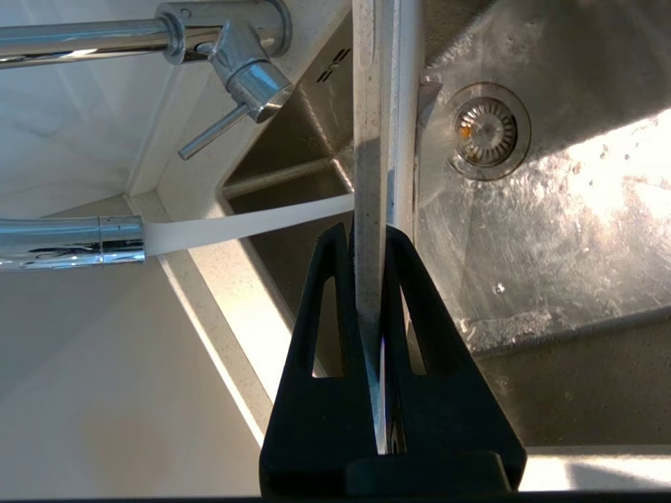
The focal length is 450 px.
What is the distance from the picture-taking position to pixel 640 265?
46.8 centimetres

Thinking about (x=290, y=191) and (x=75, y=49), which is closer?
(x=75, y=49)

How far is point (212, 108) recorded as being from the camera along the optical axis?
550mm

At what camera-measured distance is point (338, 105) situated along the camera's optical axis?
1.738ft

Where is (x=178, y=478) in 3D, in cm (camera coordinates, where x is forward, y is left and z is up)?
(69.2, 24.8, -35.7)

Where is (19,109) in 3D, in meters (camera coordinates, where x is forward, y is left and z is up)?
(0.408, 0.298, 0.134)

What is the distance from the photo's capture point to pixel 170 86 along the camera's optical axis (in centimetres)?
49.2

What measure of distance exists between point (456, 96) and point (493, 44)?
0.077m

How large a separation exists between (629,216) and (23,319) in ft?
2.636

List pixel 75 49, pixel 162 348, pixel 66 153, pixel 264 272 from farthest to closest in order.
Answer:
pixel 162 348
pixel 264 272
pixel 66 153
pixel 75 49

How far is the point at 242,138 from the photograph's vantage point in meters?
0.557

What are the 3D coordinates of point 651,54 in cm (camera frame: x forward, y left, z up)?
(40.0, -27.7, 17.3)

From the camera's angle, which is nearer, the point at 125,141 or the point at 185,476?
the point at 125,141

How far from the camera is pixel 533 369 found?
0.560 metres

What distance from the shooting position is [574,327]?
52.6 cm

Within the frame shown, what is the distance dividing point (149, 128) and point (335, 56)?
0.854 feet

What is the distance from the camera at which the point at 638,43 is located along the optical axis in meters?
0.404

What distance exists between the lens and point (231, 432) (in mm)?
759

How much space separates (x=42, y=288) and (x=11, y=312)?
5.4 centimetres

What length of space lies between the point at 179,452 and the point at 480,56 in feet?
2.326

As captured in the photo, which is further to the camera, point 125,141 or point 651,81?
point 125,141

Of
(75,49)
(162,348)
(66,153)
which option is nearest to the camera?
(75,49)

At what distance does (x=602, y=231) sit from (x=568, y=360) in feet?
0.502
